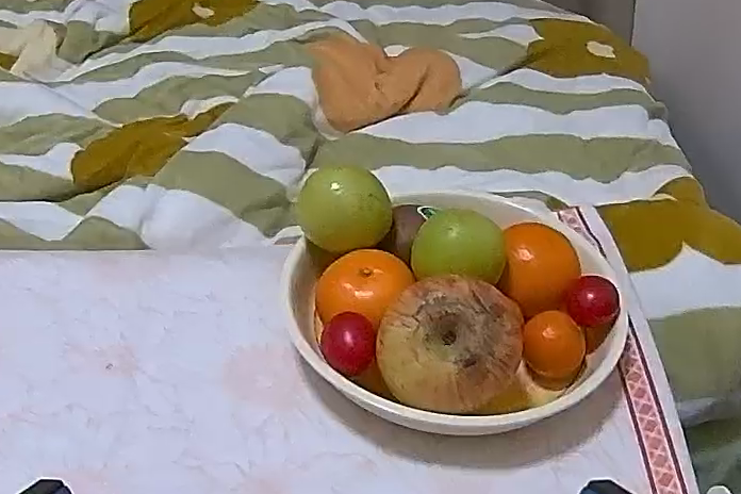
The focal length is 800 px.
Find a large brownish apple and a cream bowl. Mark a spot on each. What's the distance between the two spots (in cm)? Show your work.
Large brownish apple: at (450, 344), depth: about 38.0 cm
Cream bowl: at (592, 375), depth: about 39.7 cm
Difference across the image: about 8.1 cm
Depth difference = 39.7 - 38.0 = 1.7 cm
Distance = sqrt(difference across the image^2 + depth difference^2) = sqrt(8.1^2 + 1.7^2) = 8.3 cm
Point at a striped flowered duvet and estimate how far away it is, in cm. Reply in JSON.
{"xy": [54, 115], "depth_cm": 100.1}
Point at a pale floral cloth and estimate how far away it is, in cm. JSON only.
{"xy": [140, 424], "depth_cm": 42.2}
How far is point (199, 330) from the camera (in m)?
0.477
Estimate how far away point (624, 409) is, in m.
0.422
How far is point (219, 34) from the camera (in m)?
1.204
